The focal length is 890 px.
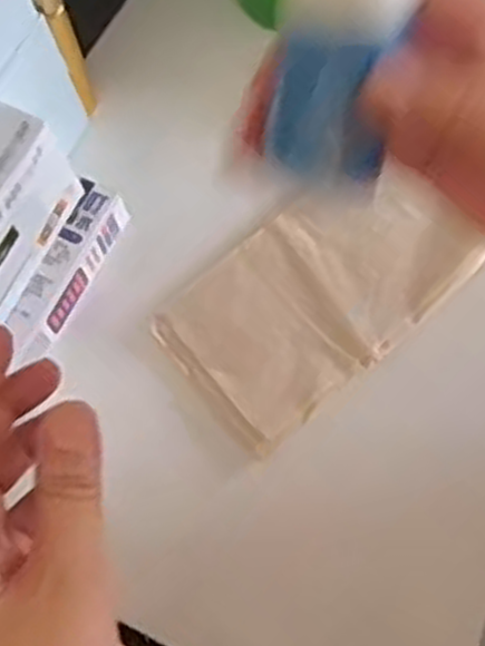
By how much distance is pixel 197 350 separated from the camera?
0.458 m

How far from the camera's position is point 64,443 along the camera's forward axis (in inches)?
11.70

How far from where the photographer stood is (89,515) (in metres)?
0.297

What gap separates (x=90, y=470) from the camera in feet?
0.976

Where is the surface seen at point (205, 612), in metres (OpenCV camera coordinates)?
(-0.016, 0.129, 0.447)

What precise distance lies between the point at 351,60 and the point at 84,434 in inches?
5.77

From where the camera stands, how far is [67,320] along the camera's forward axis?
468mm

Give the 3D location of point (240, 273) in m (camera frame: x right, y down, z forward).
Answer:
(-0.001, -0.027, 0.468)

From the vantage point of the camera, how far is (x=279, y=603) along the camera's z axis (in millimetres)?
456

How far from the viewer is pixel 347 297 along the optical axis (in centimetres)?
45.9

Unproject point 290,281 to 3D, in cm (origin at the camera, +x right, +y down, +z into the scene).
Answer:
(2.5, -2.3, 46.6)

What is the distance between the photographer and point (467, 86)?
253 millimetres

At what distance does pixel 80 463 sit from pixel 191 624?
17.3cm

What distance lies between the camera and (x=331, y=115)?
0.827 ft

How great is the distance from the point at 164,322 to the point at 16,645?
0.704ft
